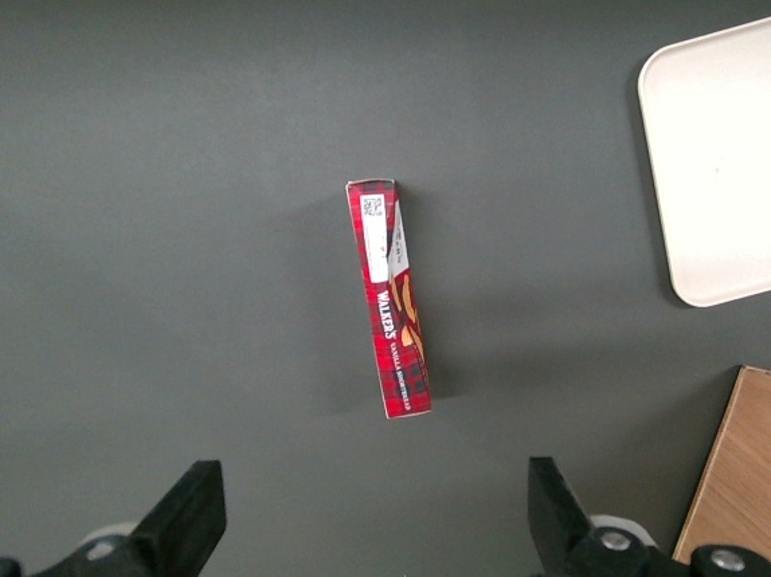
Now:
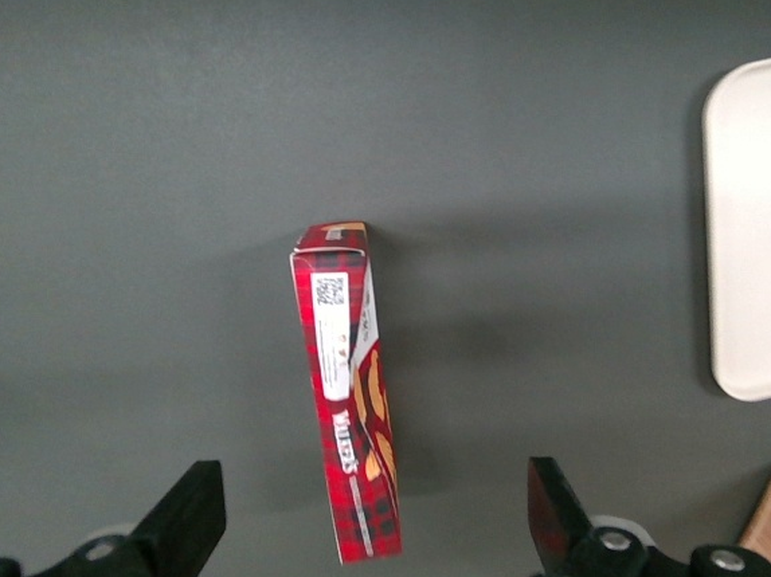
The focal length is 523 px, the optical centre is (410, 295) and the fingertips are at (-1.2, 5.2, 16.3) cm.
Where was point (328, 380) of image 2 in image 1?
[373, 269]
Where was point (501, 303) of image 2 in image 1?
[500, 239]
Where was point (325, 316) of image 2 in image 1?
[370, 223]
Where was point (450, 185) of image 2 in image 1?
[455, 151]
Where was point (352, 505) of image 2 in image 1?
[393, 366]
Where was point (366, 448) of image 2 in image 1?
[401, 322]
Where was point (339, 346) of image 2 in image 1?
[380, 244]
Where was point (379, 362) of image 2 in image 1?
[410, 285]
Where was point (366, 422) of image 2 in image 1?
[400, 310]
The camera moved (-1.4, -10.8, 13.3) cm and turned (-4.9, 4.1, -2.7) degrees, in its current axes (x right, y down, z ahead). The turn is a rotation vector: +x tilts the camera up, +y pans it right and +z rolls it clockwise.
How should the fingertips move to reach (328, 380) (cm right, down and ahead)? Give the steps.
In image 1: (373, 269)
Lens distortion: small
With the camera's turn undone = (373, 269) rotated by (4.9, -4.1, 2.7) degrees = (337, 221)
Shift in y = 221 - 380 = -159 px
Pixels from centre = 221 - 295 = -74 px
Depth = (focal length * move down - pixels from centre * move ahead) / shift = (523 * (-10.8) - (-74) * 13.3) / (-159) = (-5648.4 - (-984.2)) / (-159) = -4664.2 / (-159) = 29.3 cm
Right of the camera = (x - centre x) * depth / focal length = (328 - 410) * 29.3 / 523 = -4.6 cm
Down from the camera = (y - centre y) * depth / focal length = (380 - 295) * 29.3 / 523 = 4.8 cm
From the fingertips = (right, down, depth) - fingertips = (-4.6, 4.8, 29.3) - (-1.2, 5.2, 16.3) = (-3.4, -0.4, 13.0) cm
Between the fingers? no
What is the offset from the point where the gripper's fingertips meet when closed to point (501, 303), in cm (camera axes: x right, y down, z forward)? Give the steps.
In image 1: (500, 239)
Lens distortion: small
With the camera's turn undone = (500, 239) rotated by (4.9, -4.1, 2.7) degrees = (466, 197)
Shift in y = 197 - 303 = -106 px
Pixels from centre = 197 - 295 = -98 px
Depth = (focal length * move down - pixels from centre * move ahead) / shift = (523 * (-10.8) - (-98) * 13.3) / (-106) = (-5648.4 - (-1303.4)) / (-106) = -4345 / (-106) = 41.0 cm
Right of the camera = (x - centre x) * depth / focal length = (501 - 410) * 41.0 / 523 = 7.1 cm
Down from the camera = (y - centre y) * depth / focal length = (303 - 295) * 41.0 / 523 = 0.6 cm
From the fingertips = (right, down, depth) - fingertips = (7.1, 0.6, 41.0) - (-1.2, 5.2, 16.3) = (8.3, -4.6, 24.7) cm
Between the fingers? no
